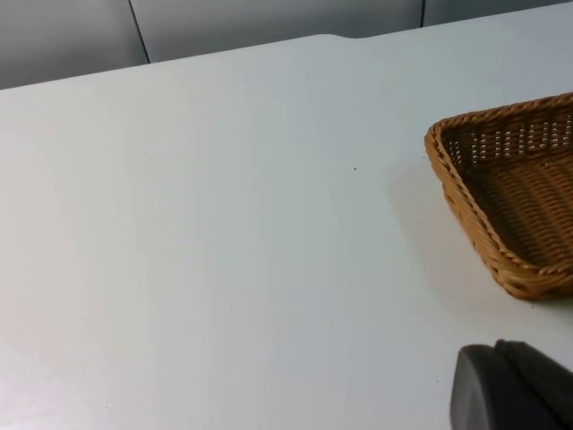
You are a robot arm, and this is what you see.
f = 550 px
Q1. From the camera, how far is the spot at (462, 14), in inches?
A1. The camera is 31.9 in from the spot at (462, 14).

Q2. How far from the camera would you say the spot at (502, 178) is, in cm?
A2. Looks like 52.4 cm.

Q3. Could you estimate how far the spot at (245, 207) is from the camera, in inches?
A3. Approximately 21.5 in.

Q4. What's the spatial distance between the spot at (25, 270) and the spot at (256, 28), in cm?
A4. I'd say 47.4 cm.

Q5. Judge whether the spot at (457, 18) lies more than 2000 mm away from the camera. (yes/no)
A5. no

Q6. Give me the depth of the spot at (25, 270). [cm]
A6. Depth: 51.7 cm.

